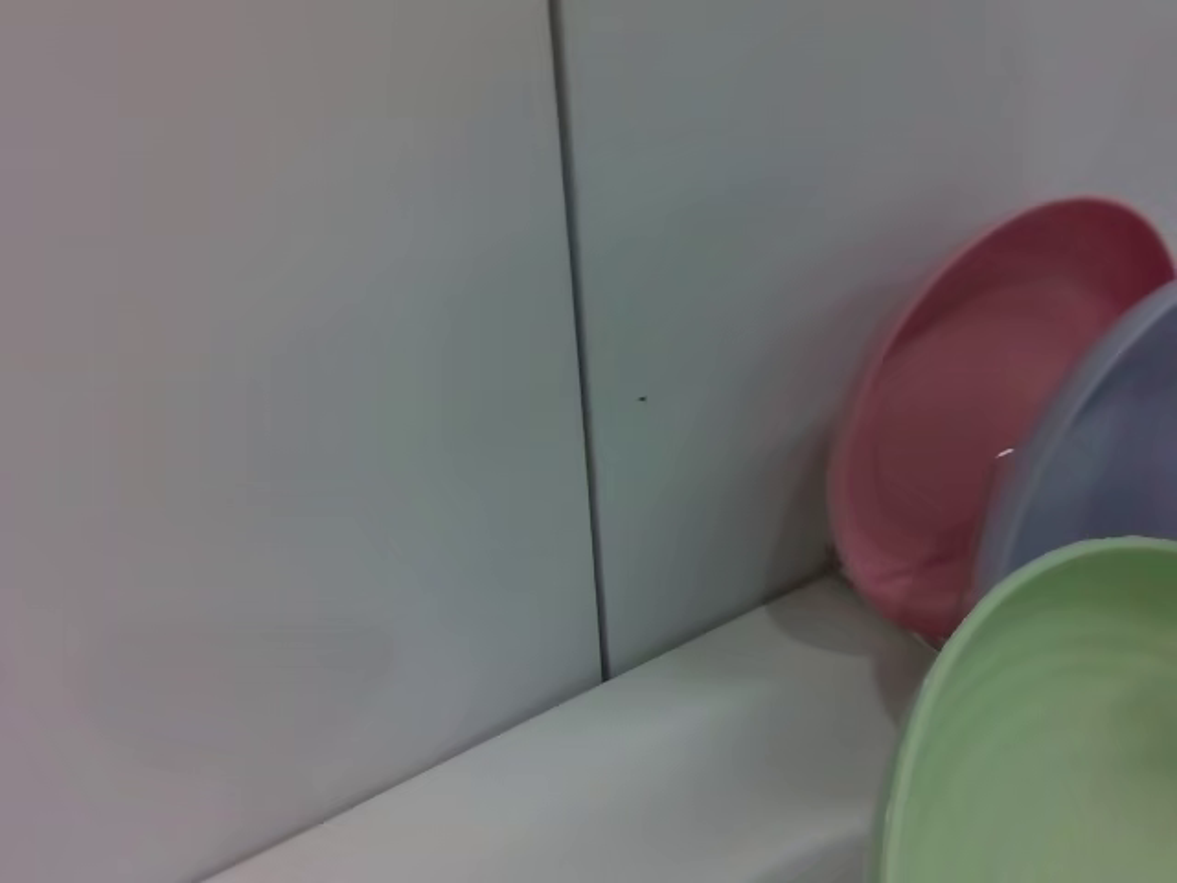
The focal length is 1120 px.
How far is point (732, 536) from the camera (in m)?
0.506
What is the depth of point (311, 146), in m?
0.327
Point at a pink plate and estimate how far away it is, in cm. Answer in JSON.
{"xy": [973, 407], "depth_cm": 49.2}
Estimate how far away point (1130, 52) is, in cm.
51.0
